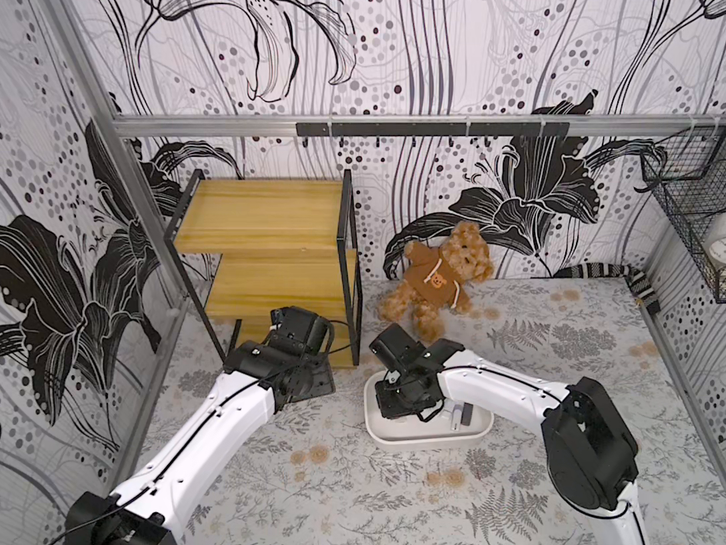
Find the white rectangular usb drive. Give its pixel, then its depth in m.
(463, 499), 0.885 m
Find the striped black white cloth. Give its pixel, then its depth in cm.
(639, 282), 123.1 cm
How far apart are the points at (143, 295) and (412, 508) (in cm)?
74.9
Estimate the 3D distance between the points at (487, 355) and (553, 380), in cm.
14.8
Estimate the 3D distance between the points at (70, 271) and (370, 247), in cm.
62.8
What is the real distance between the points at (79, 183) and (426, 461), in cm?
81.0
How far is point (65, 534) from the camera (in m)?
0.423
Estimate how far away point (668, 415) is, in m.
0.995
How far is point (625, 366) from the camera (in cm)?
107.6
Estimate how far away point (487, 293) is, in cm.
121.5
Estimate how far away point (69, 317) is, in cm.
84.0
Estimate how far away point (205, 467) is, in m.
0.481
